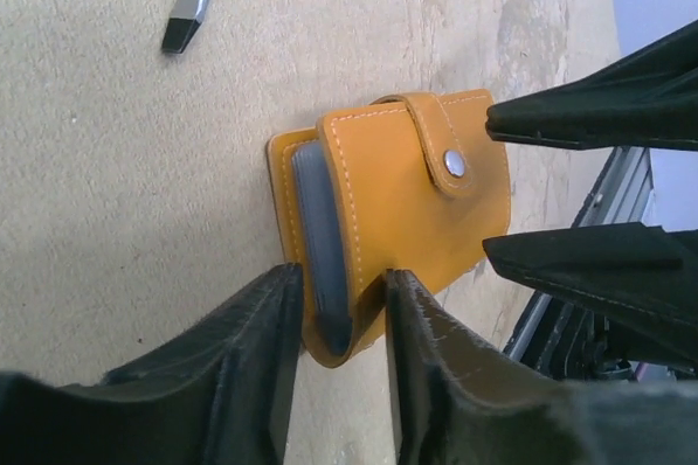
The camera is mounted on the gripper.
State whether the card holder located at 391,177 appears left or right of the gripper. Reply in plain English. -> To reach the card holder located at 391,177, the hand has to go right.
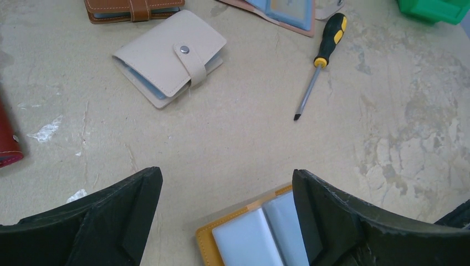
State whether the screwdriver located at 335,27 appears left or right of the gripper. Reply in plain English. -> To reach the screwdriver located at 335,27, the hand has to go right.
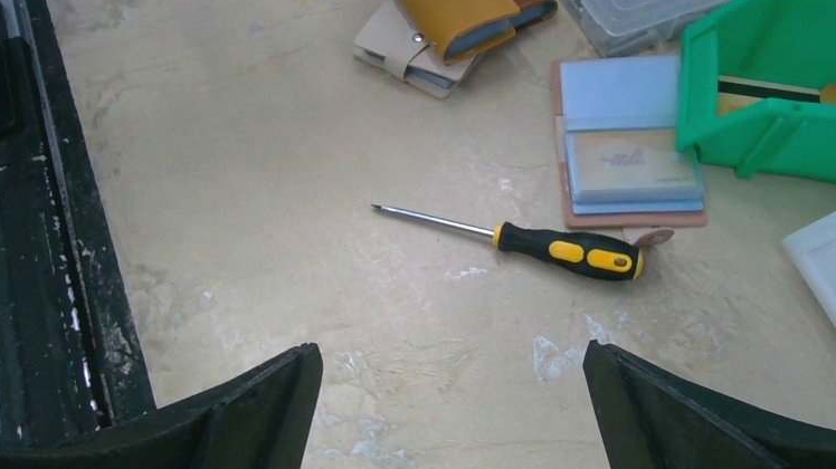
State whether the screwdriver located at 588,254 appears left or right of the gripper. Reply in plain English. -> To reach the screwdriver located at 588,254, the hand has to go right.
